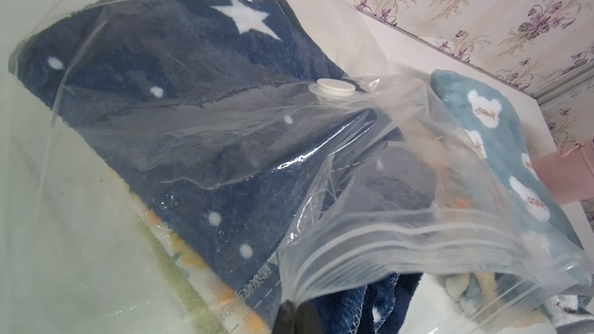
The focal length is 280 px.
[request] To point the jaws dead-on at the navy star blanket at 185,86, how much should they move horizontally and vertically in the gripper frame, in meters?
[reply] left 0.094, then up 0.034
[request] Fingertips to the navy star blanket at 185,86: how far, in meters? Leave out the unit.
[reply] 0.195
